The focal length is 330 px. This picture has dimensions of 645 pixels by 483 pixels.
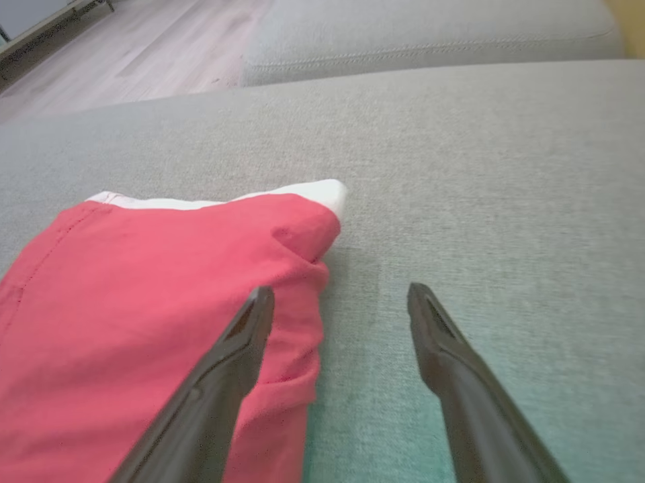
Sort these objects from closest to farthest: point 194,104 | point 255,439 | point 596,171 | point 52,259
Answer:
1. point 255,439
2. point 52,259
3. point 596,171
4. point 194,104

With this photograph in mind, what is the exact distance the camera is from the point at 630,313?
13.5 centimetres

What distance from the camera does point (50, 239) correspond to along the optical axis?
0.172 metres

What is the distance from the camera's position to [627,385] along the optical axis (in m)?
0.119

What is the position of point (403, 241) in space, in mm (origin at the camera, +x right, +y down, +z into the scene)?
(44, 0, 178)

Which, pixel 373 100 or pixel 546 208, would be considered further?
pixel 373 100

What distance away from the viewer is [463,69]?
312mm

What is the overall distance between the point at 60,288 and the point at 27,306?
1.7 centimetres

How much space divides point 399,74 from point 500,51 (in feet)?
0.666

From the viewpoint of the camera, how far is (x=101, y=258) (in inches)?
6.22

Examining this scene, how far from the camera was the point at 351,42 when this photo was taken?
47.2 cm

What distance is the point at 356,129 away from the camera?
0.835 ft

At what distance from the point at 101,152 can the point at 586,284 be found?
1.227 feet

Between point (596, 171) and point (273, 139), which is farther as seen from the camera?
point (273, 139)

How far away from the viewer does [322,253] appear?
0.144 metres

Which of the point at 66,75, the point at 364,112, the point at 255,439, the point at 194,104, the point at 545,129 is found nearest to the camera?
the point at 255,439

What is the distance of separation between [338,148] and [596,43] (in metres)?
0.427

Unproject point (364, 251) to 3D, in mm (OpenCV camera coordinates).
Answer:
(23, 5, 178)

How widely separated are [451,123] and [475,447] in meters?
0.232

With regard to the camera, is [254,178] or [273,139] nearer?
[254,178]

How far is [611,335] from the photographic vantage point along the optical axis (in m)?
0.131

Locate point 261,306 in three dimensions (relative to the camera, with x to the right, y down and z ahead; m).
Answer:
(-0.018, 0.019, 0.097)

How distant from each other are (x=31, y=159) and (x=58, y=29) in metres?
2.948
